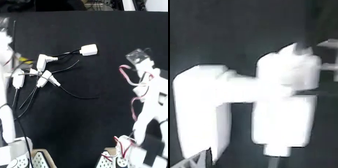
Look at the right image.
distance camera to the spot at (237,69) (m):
0.20
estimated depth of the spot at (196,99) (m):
0.17
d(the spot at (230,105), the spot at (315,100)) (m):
0.05
